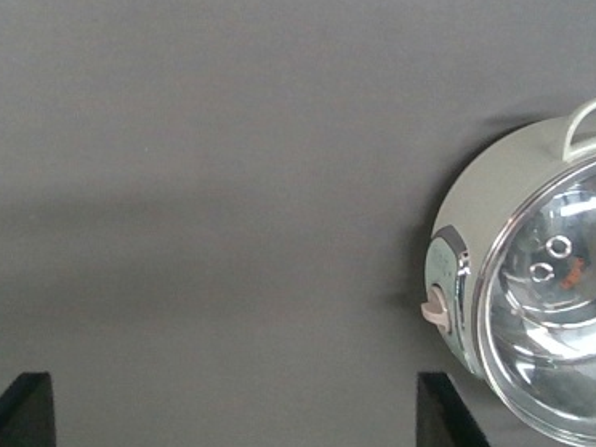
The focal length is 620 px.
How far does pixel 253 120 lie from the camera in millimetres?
541

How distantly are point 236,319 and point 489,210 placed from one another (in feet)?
0.848

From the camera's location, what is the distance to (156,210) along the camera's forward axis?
0.561 m

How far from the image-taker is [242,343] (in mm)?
611

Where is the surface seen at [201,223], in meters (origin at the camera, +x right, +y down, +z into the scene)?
(-0.089, -0.001, 0.568)

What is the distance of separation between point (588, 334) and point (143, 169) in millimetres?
397

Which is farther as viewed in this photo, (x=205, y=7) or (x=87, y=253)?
(x=87, y=253)

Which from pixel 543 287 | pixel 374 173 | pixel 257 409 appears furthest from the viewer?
pixel 257 409

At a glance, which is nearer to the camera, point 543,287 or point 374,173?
point 543,287

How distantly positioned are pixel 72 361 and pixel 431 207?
37.5 cm

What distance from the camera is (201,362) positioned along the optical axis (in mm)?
614

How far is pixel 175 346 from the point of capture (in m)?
0.607

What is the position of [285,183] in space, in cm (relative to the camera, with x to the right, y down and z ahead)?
(-1.1, -3.7, 56.2)

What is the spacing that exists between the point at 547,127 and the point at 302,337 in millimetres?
293

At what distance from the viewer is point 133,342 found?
0.602 metres

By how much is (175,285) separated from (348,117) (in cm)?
22.5

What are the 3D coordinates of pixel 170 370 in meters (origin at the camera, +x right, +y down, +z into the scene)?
(-0.126, 0.144, 0.615)

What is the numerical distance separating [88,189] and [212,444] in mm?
290

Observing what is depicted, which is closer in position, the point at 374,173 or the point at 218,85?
the point at 218,85

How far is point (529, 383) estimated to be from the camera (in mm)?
499

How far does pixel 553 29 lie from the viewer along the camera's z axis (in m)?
0.534

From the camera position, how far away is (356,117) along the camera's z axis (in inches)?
21.53

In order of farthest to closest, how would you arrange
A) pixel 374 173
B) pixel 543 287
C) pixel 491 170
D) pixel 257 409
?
pixel 257 409 → pixel 374 173 → pixel 491 170 → pixel 543 287
